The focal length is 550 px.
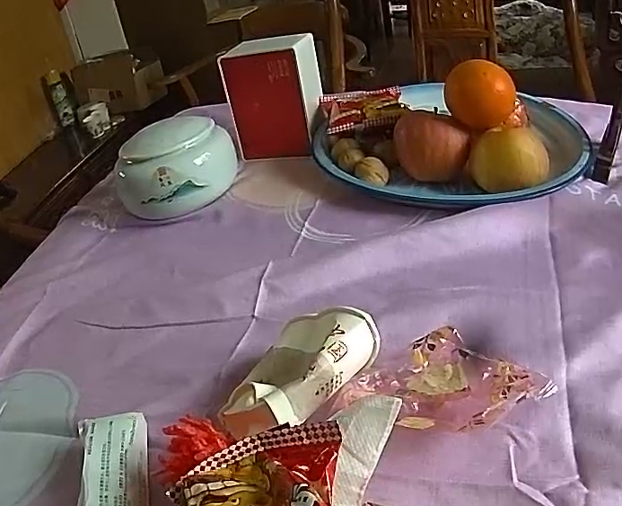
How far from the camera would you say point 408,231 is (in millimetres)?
469

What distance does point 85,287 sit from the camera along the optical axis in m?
0.51

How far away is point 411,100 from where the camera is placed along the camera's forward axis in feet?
2.12

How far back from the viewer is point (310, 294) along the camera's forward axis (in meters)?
0.44

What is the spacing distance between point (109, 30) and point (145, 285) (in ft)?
7.54

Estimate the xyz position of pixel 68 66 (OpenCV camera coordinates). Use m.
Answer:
(-1.130, -0.949, 2.370)

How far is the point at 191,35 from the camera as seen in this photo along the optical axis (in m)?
2.32

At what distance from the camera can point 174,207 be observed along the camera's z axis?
572mm

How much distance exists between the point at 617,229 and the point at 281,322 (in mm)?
319

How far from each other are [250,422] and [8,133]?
2.23 metres

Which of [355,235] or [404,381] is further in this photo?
[355,235]

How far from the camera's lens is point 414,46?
1.21 metres

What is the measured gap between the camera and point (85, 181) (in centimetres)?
193.5

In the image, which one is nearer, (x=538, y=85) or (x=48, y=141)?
(x=538, y=85)

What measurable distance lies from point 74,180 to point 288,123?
1482 mm

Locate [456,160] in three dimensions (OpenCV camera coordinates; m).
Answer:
(0.139, -0.096, 0.529)

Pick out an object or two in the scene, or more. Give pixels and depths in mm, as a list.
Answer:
- red box [267,95]: 633 mm
- pink wrapper [454,377]: 305 mm
- pale lidded jar [178,166]: 558 mm
- crushed paper cup [309,363]: 311 mm
- tabletop [606,350]: 344 mm
- red noodle packet [264,494]: 227 mm

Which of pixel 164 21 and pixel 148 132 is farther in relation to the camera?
pixel 164 21
